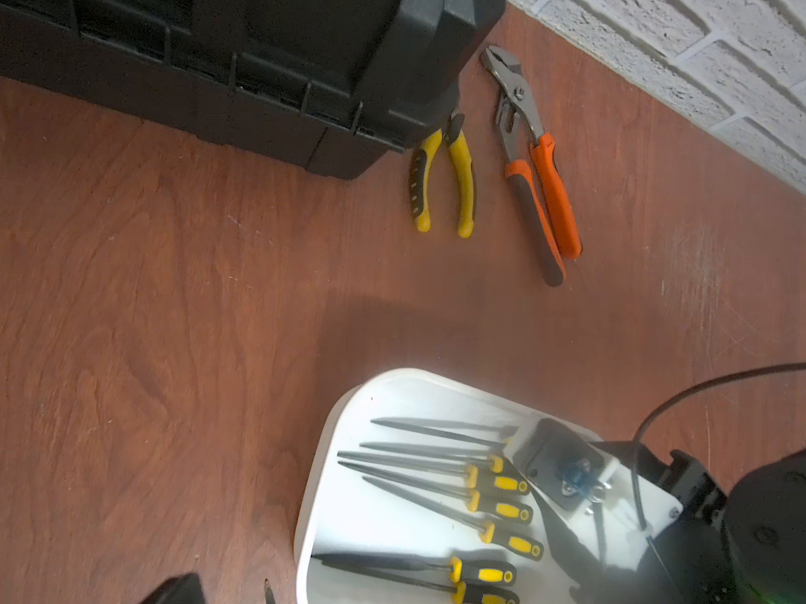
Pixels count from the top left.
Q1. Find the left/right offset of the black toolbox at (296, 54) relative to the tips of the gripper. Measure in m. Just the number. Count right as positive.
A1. -0.048

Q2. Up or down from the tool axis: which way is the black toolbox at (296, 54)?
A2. up

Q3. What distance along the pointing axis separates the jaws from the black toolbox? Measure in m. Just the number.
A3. 0.165

